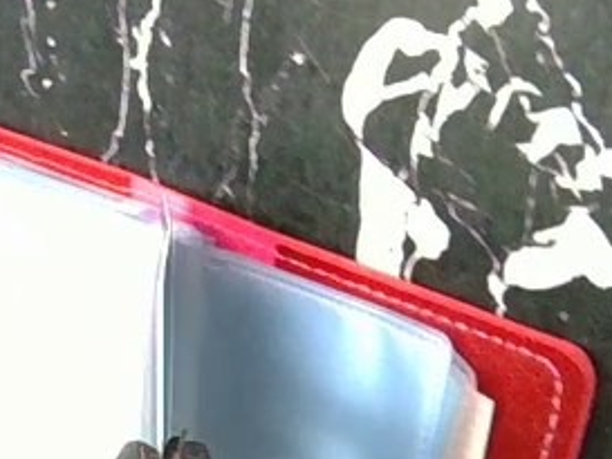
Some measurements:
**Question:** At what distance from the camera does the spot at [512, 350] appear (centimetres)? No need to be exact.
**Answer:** 14 cm

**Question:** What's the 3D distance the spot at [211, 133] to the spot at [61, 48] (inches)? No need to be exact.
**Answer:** 2 in

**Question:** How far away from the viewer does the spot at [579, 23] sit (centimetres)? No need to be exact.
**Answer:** 13 cm

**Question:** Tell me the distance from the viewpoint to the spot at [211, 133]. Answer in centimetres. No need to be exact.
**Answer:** 18 cm

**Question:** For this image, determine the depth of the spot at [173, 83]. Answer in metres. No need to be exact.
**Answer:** 0.19 m

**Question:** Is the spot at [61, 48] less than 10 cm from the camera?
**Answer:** nope

